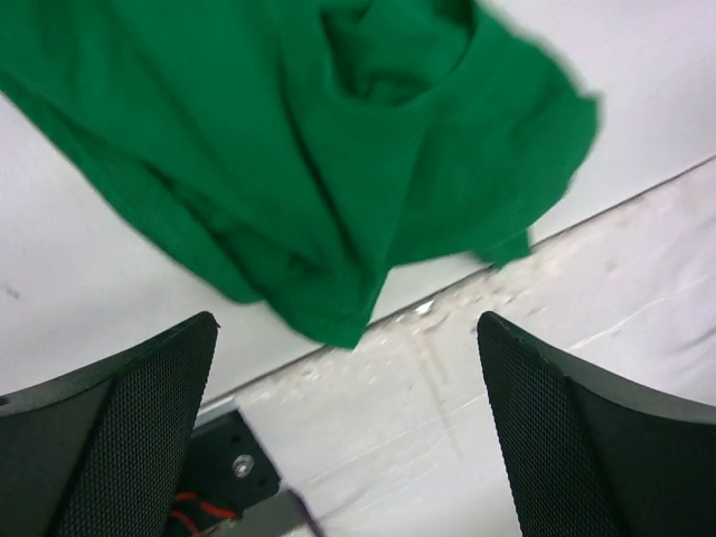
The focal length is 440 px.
Question: I'd like the distance from the camera to the spot at pixel [76, 338].
Answer: 26.5 centimetres

Question: What's the distance from my viewpoint to the spot at pixel [317, 329]?
Answer: 28.4 centimetres

Question: Is the spot at pixel [262, 284] in excess of 40 centimetres from the lens?
Answer: nope

Question: Give the depth of the spot at pixel [509, 450] relative to the camera.
Answer: 11.3 centimetres

Question: What's the distance between the spot at pixel [77, 34] and the spot at pixel [262, 284]?
Answer: 15.1 centimetres

